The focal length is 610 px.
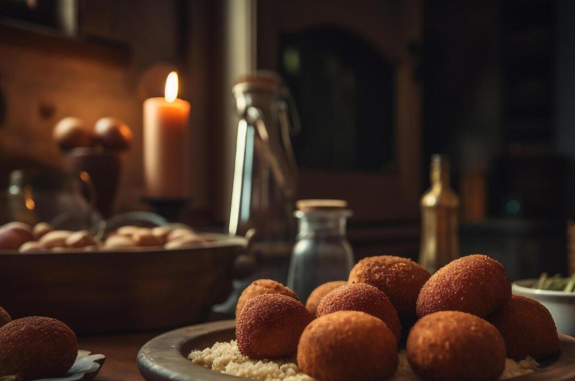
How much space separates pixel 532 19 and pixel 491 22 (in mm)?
309

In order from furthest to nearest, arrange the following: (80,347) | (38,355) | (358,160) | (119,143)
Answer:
(358,160) > (119,143) > (80,347) > (38,355)

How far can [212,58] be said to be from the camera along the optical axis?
1874mm

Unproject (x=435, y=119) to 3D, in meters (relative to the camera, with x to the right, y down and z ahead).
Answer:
(0.92, -0.44, 3.73)

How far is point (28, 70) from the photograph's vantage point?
1381 millimetres

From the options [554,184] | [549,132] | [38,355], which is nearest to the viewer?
[38,355]

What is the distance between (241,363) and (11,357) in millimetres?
161

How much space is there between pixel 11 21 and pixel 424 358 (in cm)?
128

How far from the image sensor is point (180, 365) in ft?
1.39

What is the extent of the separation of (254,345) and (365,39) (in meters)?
2.01

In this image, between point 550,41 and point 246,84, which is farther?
point 550,41

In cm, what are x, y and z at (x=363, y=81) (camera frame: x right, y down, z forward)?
(30, -44, 244)

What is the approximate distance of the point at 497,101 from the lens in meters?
3.46

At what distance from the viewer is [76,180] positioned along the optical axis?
109 centimetres

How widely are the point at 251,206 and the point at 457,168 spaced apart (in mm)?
2834

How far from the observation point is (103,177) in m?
1.19

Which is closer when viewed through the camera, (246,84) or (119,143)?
(246,84)

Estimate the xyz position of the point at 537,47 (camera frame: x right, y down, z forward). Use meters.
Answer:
(1.42, -0.82, 3.44)

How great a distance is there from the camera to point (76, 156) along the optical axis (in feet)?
3.92

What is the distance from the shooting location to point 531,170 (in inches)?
117

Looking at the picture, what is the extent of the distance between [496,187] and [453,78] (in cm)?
70

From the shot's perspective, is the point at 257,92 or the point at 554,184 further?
the point at 554,184

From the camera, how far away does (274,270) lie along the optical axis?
111 centimetres
